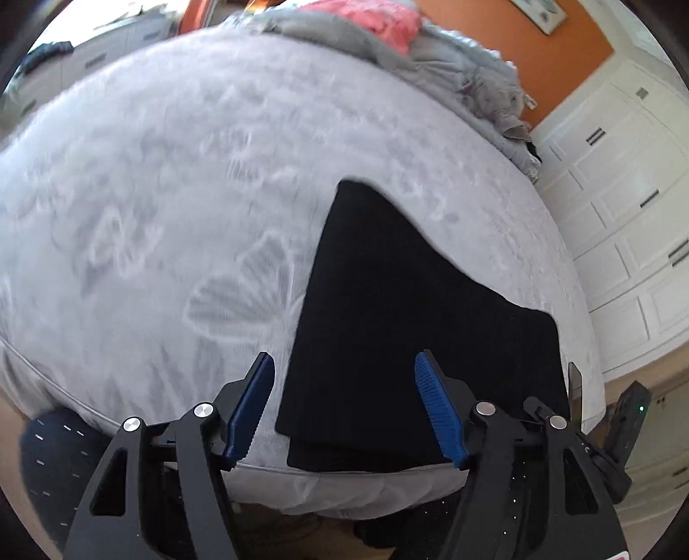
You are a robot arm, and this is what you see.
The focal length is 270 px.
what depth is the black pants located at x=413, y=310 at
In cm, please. About 24.8 cm.
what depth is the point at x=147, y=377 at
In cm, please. About 13.4 cm.
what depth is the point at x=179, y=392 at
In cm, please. About 14.2 cm.
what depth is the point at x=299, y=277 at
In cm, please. About 22.5 cm.
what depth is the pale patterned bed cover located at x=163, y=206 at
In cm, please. About 18.8 cm.
